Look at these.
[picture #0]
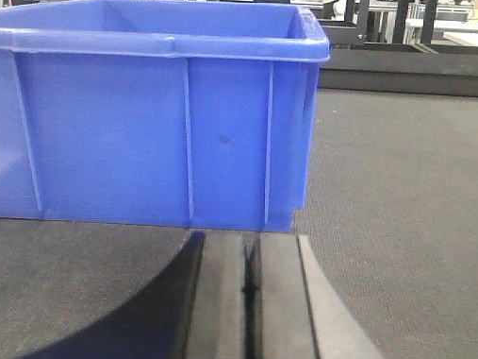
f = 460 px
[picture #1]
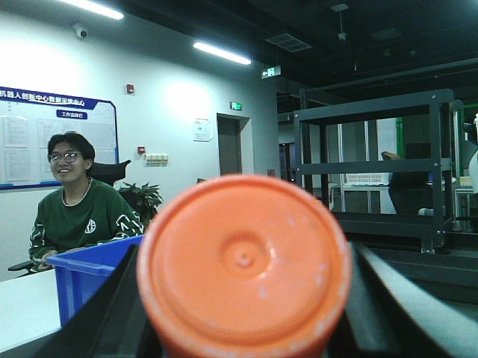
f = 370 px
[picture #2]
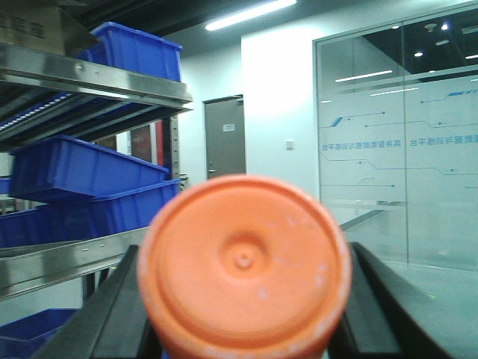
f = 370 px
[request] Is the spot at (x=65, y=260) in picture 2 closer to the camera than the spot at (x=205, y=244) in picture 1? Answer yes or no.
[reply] no
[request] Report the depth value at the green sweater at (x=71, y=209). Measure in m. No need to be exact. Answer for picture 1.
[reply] 1.82
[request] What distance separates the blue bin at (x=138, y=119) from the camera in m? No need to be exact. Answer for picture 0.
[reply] 0.38
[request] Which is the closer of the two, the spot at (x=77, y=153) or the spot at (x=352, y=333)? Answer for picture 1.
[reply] spot at (x=352, y=333)
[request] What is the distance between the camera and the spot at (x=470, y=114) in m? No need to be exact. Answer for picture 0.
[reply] 0.80
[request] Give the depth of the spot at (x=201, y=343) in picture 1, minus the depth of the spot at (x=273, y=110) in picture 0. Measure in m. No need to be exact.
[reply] -0.30
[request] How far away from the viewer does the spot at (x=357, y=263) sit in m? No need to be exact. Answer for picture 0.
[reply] 0.37
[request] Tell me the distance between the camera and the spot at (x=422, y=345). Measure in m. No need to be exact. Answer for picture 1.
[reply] 0.07
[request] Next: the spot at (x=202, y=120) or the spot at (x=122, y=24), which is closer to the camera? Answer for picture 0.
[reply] spot at (x=202, y=120)
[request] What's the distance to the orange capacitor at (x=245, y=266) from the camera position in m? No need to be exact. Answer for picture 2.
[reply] 0.08
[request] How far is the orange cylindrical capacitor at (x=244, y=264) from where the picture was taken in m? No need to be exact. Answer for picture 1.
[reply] 0.08
